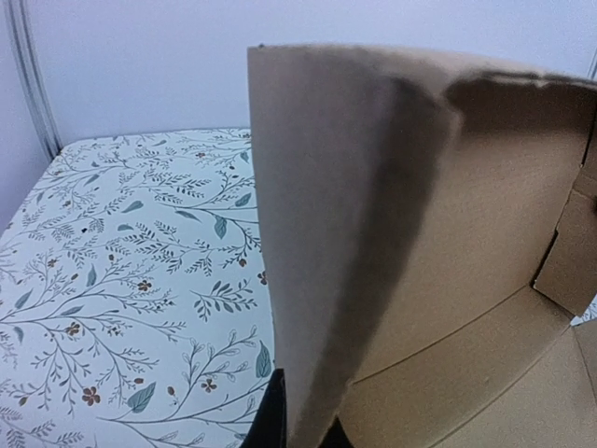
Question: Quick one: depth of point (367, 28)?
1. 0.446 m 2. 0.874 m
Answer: 1

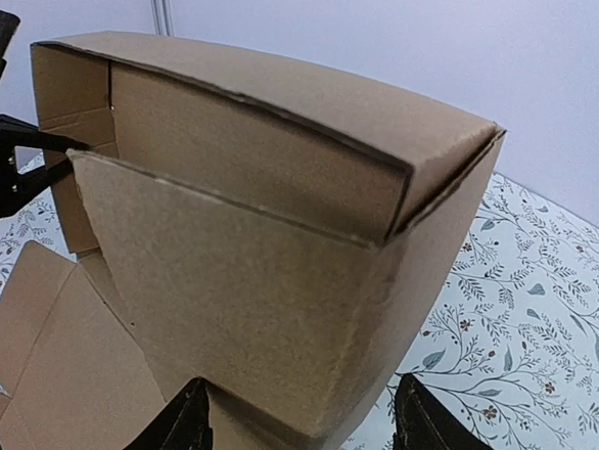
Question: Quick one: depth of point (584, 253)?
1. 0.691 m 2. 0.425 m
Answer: 2

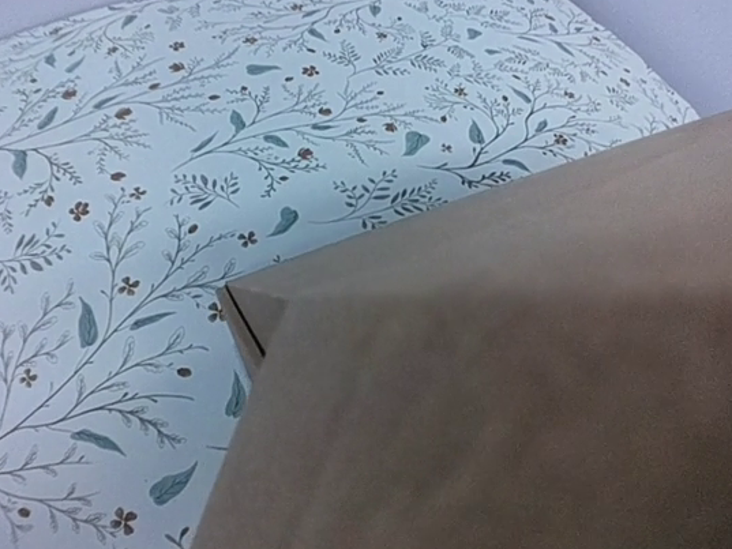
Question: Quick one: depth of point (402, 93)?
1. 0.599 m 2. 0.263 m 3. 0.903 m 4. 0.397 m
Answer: 4

